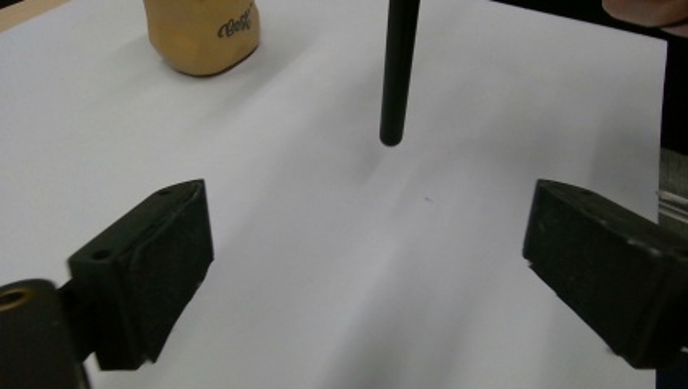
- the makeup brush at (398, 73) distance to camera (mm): 157
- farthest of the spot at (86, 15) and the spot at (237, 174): spot at (86, 15)
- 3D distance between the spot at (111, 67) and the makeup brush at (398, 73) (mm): 241
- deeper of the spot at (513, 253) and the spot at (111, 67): spot at (111, 67)
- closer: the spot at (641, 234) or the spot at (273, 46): spot at (641, 234)
